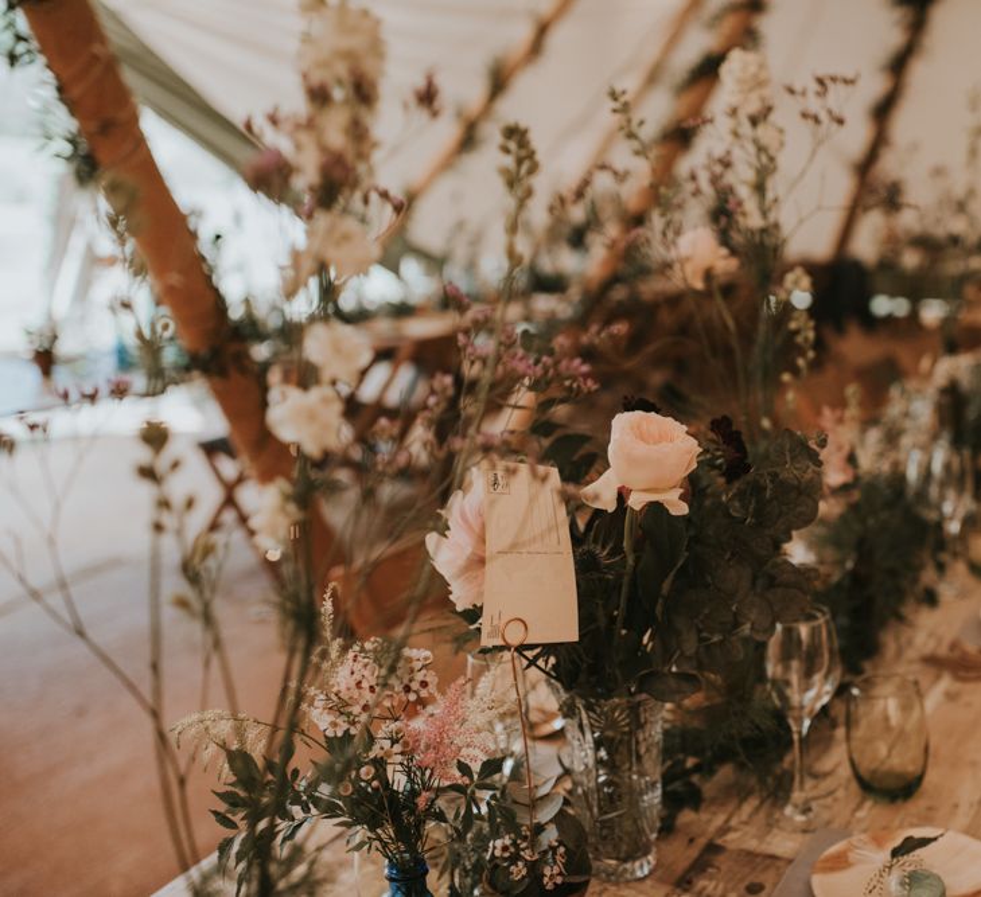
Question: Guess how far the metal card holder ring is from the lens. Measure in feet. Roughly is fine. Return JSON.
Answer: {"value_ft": 4}

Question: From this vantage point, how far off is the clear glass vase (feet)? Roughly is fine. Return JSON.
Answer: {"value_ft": 5}

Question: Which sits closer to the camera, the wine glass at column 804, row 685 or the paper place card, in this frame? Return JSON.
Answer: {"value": "paper place card"}

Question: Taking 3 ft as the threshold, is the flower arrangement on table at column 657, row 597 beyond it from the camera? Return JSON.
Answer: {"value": true}

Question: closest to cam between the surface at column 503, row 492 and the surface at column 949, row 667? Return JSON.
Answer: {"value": "surface at column 503, row 492"}

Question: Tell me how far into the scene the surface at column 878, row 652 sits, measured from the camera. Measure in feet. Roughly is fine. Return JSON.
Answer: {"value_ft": 6}

